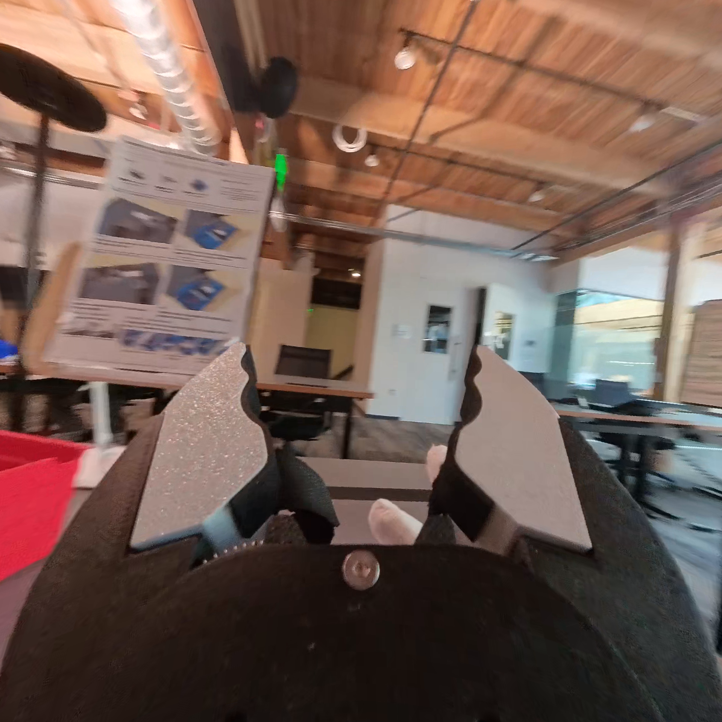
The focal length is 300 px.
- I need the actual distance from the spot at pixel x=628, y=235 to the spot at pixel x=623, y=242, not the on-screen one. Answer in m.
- About 0.09 meters.
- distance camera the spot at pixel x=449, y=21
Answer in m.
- About 2.21 meters.
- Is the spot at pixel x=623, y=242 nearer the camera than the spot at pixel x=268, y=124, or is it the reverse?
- The spot at pixel x=268, y=124.
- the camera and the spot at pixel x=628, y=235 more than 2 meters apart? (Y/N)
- Y.
